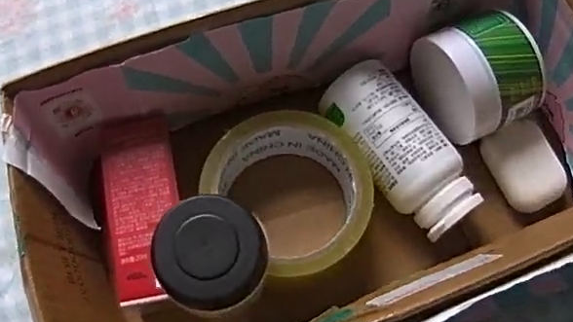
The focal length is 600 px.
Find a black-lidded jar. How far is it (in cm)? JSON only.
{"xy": [206, 253], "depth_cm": 26.5}
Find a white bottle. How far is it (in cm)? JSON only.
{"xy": [403, 154], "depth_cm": 32.5}
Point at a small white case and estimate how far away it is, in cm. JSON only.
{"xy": [522, 173], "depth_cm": 34.7}
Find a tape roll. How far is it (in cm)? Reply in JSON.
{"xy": [296, 197], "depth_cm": 36.6}
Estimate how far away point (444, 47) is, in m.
0.321
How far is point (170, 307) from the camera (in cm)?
34.5
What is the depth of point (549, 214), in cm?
35.4
